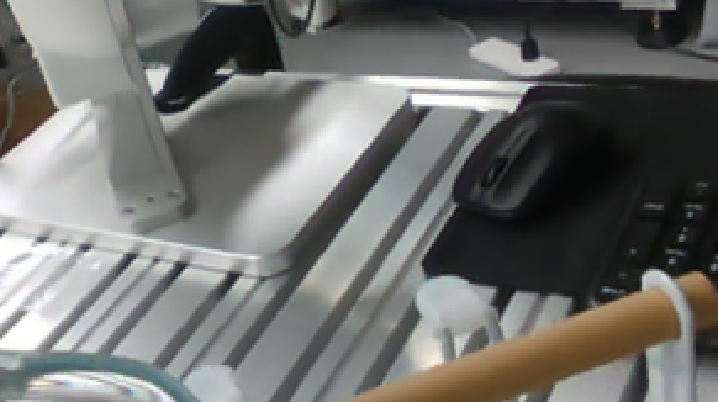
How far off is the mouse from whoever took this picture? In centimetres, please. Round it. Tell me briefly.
Estimated at 63 cm.
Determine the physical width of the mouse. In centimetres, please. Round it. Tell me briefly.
Something like 6 cm.
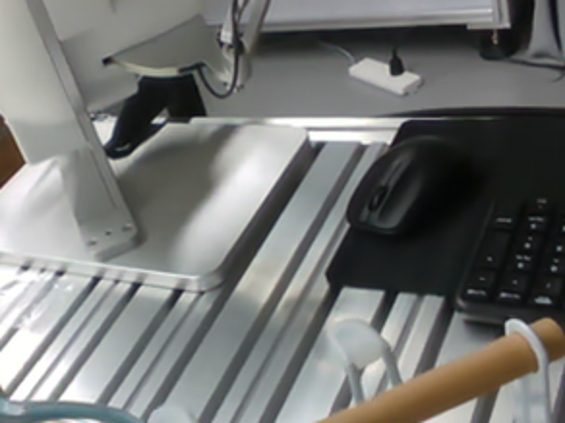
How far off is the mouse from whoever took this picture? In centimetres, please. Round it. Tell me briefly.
Estimated at 63 cm.
